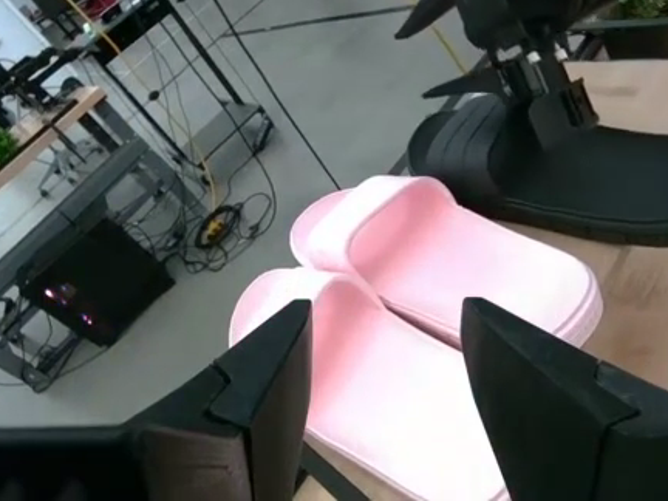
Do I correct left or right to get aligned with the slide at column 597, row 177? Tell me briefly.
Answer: I'd say right.
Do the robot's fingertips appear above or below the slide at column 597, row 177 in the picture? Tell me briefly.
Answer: The robot's fingertips appear below the slide at column 597, row 177 in the picture.
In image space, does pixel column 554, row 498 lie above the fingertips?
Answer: No.
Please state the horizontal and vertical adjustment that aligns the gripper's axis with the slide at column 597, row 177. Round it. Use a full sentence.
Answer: The gripper should go 16 cm to the right and 2 cm down.
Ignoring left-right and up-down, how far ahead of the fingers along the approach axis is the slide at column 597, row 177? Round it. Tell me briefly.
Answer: Close to 21 cm.
